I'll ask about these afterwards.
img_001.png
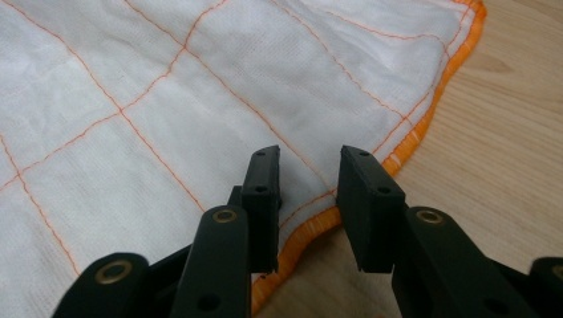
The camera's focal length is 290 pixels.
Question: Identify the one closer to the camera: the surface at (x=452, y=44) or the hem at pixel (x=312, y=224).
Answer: hem at pixel (x=312, y=224)

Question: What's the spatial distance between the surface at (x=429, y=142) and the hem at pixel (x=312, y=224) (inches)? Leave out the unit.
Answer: 2.5

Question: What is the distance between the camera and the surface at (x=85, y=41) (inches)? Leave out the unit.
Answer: 5.9

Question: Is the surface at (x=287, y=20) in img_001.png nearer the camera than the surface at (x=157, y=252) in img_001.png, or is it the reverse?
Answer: surface at (x=157, y=252) in img_001.png

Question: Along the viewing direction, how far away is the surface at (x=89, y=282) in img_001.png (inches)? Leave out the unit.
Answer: 2.1

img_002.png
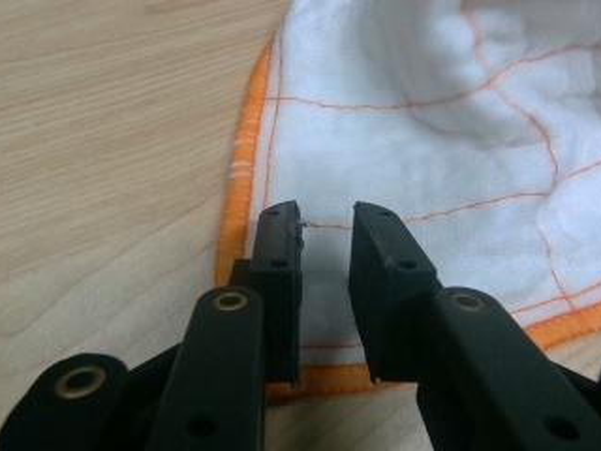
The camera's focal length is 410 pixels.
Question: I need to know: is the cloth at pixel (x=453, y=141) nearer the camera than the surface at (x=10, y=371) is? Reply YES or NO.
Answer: NO

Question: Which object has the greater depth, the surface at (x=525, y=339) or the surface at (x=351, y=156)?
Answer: surface at (x=351, y=156)

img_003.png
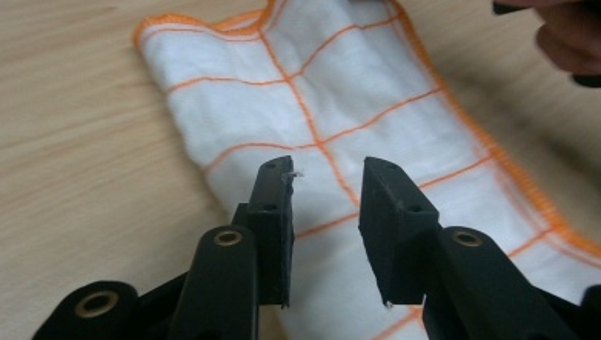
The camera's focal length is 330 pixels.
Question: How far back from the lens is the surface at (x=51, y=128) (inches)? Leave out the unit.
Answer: 5.5

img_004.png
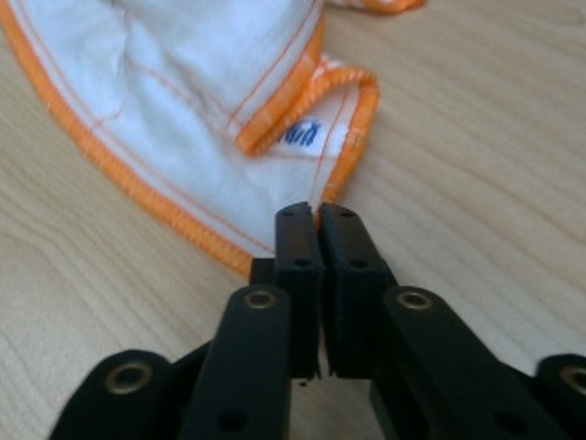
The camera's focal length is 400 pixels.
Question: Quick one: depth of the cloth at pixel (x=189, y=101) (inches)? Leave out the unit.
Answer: 4.9

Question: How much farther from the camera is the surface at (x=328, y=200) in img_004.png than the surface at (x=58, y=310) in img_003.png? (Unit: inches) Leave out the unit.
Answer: 2.3

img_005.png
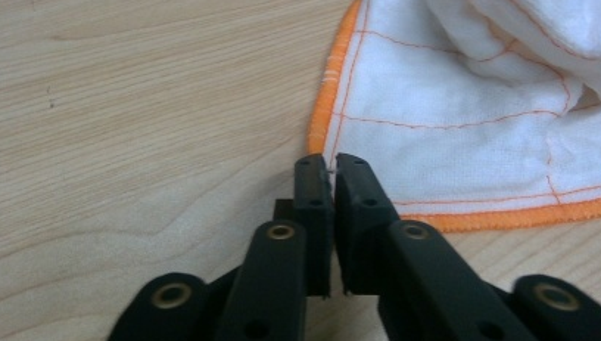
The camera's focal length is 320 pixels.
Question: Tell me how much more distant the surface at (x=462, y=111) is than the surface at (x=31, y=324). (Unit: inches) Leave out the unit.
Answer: 1.3

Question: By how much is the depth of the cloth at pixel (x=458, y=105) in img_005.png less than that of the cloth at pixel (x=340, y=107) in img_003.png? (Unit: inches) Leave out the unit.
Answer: 1.9

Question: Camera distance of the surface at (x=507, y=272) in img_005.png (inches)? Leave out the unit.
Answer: 4.1

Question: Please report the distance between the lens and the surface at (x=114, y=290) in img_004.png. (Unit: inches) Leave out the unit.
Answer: 4.6

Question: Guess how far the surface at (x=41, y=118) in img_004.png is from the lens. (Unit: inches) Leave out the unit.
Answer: 5.6

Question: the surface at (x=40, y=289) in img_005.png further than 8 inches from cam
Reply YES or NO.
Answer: NO

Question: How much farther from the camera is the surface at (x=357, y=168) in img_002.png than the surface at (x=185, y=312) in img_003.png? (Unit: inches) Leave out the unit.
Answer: 3.0

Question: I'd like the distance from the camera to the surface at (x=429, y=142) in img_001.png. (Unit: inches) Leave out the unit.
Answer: 4.8

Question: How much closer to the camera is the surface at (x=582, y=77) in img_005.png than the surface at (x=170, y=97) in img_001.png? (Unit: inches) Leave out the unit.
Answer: 1.2

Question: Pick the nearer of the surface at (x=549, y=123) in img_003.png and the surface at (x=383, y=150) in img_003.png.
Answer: surface at (x=383, y=150) in img_003.png

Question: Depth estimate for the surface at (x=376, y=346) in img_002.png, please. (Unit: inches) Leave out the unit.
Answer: 3.1

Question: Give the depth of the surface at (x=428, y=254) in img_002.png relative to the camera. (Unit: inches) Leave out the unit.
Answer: 4.4

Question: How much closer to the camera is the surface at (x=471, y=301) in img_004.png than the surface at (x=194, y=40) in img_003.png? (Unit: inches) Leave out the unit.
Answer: 2.0

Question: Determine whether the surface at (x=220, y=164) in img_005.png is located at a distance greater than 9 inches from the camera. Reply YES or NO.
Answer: NO

